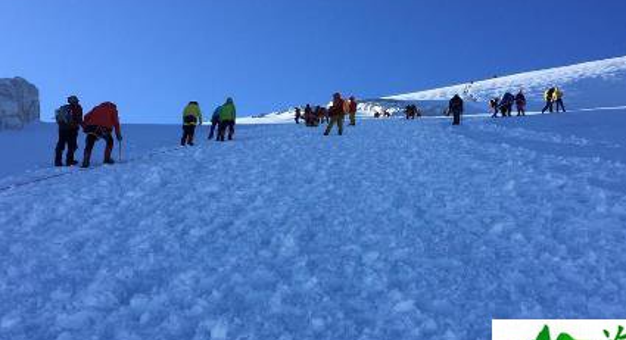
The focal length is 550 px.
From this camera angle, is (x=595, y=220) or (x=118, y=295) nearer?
(x=118, y=295)

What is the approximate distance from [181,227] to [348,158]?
23.6 feet

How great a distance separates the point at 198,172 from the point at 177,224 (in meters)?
4.54

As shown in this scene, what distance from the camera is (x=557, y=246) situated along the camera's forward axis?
22.6 feet

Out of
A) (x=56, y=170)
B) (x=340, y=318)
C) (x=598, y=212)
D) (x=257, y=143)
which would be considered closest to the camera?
(x=340, y=318)

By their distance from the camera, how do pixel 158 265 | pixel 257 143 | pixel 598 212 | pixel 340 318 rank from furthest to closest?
pixel 257 143
pixel 598 212
pixel 158 265
pixel 340 318

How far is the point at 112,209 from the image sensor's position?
9.47 m

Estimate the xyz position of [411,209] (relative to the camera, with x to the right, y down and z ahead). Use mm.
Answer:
(1624, 654, 8948)

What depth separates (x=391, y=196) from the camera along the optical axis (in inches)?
391

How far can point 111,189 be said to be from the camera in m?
11.2

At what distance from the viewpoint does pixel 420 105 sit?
176 ft

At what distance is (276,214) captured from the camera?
352 inches

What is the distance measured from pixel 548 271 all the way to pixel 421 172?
20.1ft

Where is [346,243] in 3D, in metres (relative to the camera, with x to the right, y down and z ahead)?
(0.46, 0.99, 7.35)

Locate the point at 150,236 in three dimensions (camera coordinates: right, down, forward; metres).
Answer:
(-2.31, 0.95, 7.92)

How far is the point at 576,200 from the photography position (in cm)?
894

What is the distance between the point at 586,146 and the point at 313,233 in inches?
420

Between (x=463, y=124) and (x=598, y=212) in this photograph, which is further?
(x=463, y=124)

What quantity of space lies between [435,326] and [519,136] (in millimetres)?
15187

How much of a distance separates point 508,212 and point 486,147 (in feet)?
25.1

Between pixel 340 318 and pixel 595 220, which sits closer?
pixel 340 318

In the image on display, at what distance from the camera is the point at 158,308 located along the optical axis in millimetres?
5578

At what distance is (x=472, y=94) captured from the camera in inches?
2349
